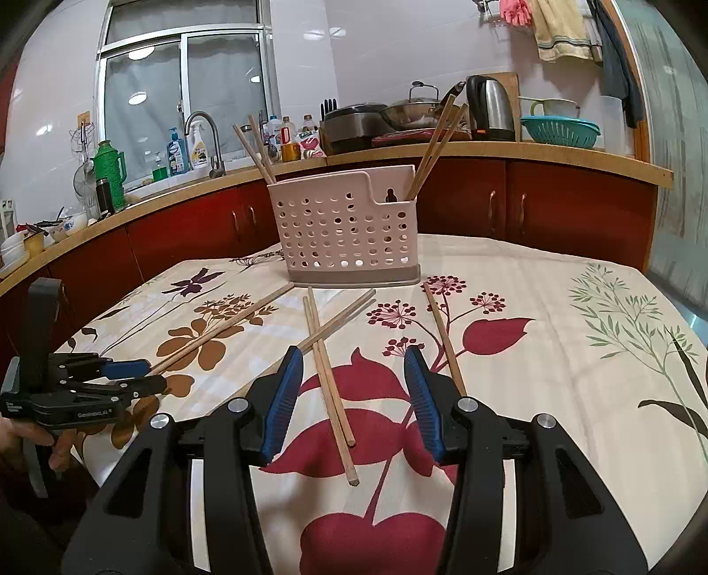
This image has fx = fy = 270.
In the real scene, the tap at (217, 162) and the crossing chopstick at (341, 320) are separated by 123.3 centimetres, point to point.
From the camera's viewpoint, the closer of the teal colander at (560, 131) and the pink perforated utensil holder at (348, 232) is the pink perforated utensil holder.
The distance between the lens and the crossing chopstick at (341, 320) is 29.3 centimetres.
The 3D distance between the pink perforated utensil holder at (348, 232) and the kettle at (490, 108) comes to 66.9 centimetres.
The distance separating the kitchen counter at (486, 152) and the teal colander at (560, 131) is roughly 35.3 centimetres.
